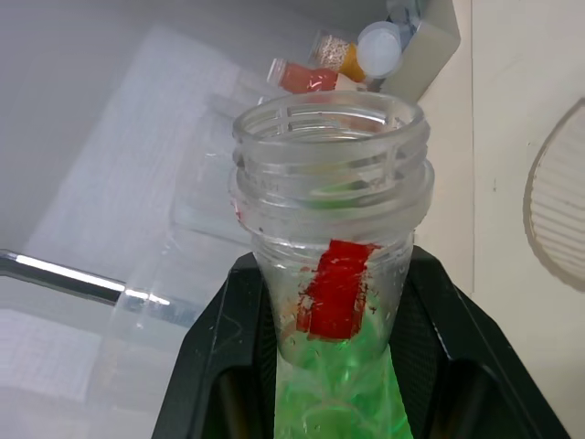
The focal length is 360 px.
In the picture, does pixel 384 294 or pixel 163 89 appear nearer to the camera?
pixel 384 294

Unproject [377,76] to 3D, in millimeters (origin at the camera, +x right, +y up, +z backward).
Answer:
(104, 175, -436)

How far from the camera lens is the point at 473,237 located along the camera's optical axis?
0.923 feet

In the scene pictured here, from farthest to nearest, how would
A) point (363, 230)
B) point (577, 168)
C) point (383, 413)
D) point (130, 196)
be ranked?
point (130, 196) → point (577, 168) → point (383, 413) → point (363, 230)

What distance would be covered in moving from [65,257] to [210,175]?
1.072 ft

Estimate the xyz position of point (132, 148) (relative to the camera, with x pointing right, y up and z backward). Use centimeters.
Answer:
(-28.2, 12.9, -64.5)

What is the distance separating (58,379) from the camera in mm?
555

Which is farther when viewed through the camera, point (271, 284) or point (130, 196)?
point (130, 196)

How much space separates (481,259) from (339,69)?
40.1cm

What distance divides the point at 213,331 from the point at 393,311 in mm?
36

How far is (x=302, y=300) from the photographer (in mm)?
67

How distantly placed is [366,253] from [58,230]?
2.172ft

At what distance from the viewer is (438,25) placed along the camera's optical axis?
413 millimetres

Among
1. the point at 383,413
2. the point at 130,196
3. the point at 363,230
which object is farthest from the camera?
the point at 130,196

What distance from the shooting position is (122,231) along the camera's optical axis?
0.613 m

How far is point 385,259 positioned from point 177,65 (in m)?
0.762

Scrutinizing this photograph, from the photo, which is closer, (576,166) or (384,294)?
(384,294)

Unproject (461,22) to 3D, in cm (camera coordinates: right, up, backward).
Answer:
(20.4, 23.8, -42.8)

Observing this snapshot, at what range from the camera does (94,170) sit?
0.623 m

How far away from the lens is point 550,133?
22.6 cm

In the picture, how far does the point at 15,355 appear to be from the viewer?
1.813ft

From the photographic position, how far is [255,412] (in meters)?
0.062
